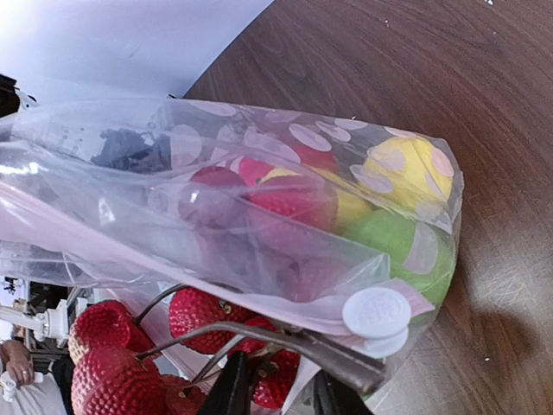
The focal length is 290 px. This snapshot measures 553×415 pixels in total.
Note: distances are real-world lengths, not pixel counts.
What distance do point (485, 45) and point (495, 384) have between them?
33.0 centimetres

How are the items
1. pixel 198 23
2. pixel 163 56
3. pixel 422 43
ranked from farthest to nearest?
pixel 163 56 → pixel 198 23 → pixel 422 43

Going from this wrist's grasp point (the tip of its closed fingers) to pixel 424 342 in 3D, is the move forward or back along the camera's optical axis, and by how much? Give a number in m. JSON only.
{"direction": "forward", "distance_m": 0.124}

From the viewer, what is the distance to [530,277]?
0.567 ft

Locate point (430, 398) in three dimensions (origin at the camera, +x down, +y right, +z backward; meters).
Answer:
(0.169, 0.131, -0.195)

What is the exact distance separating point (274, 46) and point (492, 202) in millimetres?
403

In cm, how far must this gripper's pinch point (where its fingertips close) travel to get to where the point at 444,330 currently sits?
18.8

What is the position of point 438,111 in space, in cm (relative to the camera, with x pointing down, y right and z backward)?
(-9.5, 15.9, -25.6)

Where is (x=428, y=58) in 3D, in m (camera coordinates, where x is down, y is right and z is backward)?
(-0.165, 0.165, -0.272)

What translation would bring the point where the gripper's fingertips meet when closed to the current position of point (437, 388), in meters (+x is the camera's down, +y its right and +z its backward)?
(0.104, 0.134, -0.103)

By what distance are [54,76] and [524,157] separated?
0.827 meters

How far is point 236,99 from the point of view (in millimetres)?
465

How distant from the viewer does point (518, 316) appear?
0.172 metres

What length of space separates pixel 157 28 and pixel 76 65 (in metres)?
0.206

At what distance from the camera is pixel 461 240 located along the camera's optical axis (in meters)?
0.219

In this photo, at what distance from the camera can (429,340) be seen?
0.213 meters

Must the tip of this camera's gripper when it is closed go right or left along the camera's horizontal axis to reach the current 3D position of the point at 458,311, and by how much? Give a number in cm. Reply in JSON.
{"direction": "right", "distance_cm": 14.8}

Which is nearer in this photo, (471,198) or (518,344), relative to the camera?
(518,344)

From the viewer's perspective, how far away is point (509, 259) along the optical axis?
18.8 cm

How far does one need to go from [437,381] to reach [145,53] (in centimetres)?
74.2

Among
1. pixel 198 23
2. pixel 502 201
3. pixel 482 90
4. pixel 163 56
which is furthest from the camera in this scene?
pixel 163 56

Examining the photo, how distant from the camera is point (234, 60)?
50.5 cm

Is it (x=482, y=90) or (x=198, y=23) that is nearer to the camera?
(x=482, y=90)

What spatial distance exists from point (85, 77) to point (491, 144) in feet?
2.468

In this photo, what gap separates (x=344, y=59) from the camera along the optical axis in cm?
34.5

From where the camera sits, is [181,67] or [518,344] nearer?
[518,344]

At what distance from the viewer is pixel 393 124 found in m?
0.285
